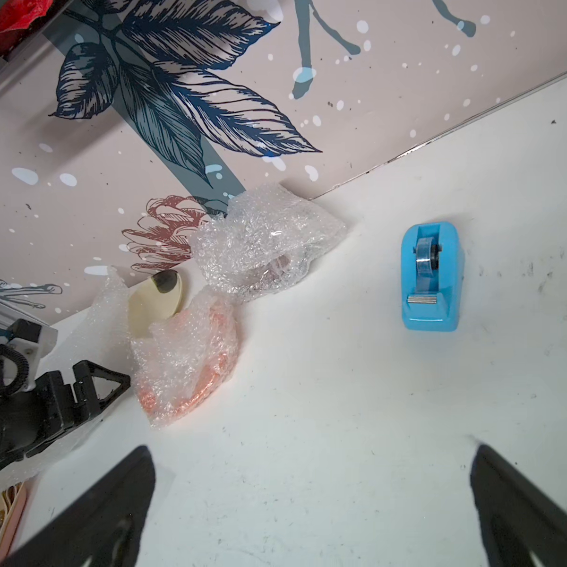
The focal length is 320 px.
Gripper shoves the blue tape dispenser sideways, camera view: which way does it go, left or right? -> Right.
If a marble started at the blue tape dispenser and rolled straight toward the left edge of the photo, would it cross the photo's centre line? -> Yes.
